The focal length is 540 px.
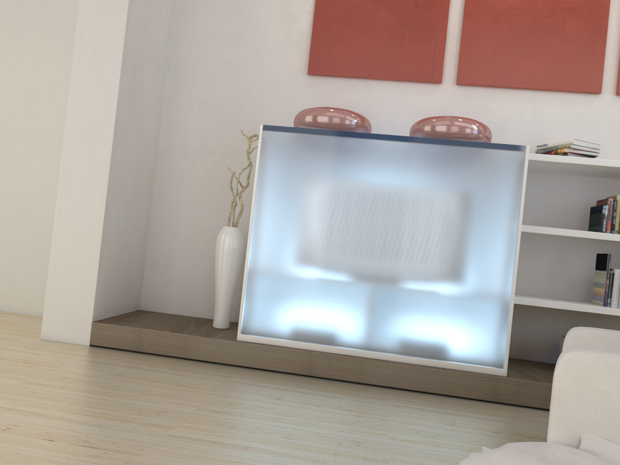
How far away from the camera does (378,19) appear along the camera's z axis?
4.03 meters

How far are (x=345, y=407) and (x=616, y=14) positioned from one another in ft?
11.0

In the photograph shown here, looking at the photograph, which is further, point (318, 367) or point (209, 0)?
point (209, 0)

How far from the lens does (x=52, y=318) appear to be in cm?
357

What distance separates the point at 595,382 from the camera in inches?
71.3

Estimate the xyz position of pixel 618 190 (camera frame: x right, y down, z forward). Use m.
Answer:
(2.19, -0.30, 3.80)

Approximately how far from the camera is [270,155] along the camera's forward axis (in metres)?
3.45

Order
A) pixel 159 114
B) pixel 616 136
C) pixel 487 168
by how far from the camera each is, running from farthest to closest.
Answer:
pixel 159 114
pixel 616 136
pixel 487 168

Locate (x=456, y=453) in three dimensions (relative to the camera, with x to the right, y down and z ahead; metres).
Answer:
(0.63, 0.95, 2.32)

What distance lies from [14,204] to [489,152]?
3.72 metres

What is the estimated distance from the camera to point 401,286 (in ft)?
10.9

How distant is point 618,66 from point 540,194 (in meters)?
1.05

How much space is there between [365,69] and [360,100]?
22 cm

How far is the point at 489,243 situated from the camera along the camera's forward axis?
3252mm

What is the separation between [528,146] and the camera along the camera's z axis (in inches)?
128

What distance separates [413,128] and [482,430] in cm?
191

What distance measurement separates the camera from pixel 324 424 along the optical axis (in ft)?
8.24

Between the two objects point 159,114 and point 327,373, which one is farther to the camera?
point 159,114

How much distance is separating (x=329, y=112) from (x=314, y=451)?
6.98 feet

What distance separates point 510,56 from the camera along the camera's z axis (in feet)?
12.8

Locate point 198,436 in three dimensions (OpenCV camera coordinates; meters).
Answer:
(-0.46, 0.83, 2.20)

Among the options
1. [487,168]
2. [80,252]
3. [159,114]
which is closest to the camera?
[487,168]

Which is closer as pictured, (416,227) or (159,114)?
(416,227)
